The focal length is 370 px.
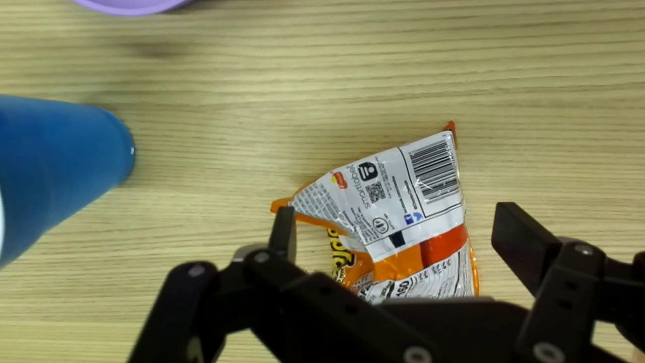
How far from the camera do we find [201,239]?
264 mm

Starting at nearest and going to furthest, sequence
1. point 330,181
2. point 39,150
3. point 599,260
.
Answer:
point 599,260 → point 39,150 → point 330,181

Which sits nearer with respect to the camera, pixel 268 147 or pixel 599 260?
pixel 599 260

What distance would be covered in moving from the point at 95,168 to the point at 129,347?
0.525 feet

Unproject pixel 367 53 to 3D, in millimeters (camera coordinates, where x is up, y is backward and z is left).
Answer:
(80, -230, -26)

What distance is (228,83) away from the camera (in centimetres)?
23.9

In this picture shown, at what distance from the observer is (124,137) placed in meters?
0.24

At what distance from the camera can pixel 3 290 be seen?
281mm

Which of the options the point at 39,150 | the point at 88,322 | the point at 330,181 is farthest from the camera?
the point at 88,322

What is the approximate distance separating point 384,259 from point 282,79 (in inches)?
5.03

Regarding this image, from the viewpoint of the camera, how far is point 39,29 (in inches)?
9.32

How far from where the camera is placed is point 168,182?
0.26 m

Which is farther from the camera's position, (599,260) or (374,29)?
(374,29)

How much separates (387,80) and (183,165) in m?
0.15

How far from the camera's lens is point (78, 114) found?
0.671ft

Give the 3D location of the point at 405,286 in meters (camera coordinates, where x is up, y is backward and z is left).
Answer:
(-0.060, -0.213, -0.046)

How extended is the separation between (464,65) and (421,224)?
0.338 feet

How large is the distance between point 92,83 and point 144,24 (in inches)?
2.07

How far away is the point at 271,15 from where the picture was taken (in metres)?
0.23

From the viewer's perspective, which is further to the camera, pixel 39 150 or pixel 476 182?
pixel 476 182

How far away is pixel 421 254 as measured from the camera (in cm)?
21.2

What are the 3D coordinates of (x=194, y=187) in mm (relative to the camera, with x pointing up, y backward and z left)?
(-4, -256, 91)

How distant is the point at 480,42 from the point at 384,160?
98 mm
